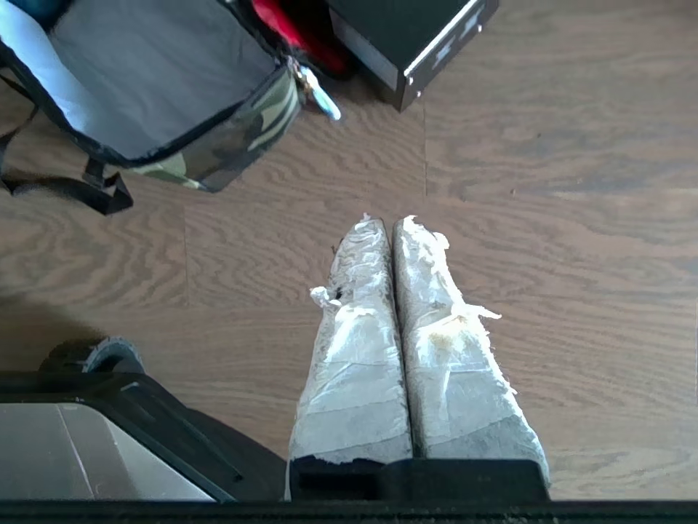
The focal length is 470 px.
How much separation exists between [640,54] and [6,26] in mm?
664

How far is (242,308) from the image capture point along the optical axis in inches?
22.81

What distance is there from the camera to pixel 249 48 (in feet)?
1.828

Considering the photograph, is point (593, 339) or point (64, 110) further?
point (593, 339)

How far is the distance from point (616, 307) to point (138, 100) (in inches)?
24.59

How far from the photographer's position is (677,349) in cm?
55.1

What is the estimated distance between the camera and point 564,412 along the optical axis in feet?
1.846

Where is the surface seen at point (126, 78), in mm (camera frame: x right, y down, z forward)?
(-272, -224, 570)

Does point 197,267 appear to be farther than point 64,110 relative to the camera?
Yes

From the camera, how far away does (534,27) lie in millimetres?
540

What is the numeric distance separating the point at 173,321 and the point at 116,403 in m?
0.247

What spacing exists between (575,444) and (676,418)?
0.123m

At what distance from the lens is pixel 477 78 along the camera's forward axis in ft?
1.794

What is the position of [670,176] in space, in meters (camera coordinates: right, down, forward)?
(0.370, -0.099, 0.538)

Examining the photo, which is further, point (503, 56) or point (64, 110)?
point (503, 56)

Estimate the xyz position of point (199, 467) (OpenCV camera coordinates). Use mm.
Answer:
(-115, 158, 357)

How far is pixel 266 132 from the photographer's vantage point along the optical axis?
47.7 cm

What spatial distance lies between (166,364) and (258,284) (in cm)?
15.8

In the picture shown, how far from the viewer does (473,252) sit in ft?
1.826

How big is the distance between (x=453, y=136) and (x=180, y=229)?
1.144ft

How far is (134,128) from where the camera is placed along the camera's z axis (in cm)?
56.3
